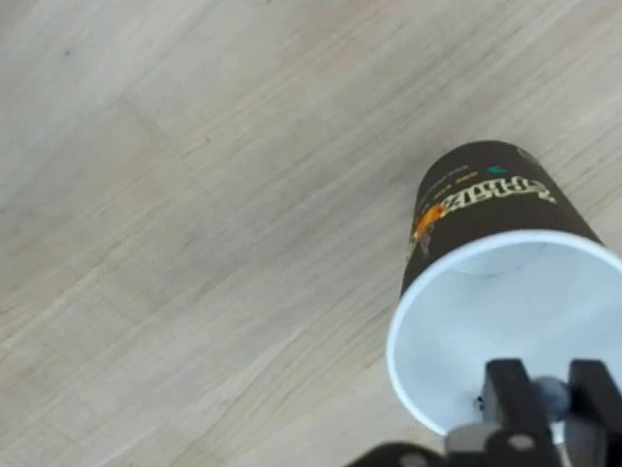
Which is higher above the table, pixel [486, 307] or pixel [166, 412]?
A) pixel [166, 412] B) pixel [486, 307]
B

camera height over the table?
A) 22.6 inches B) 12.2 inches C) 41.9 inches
B

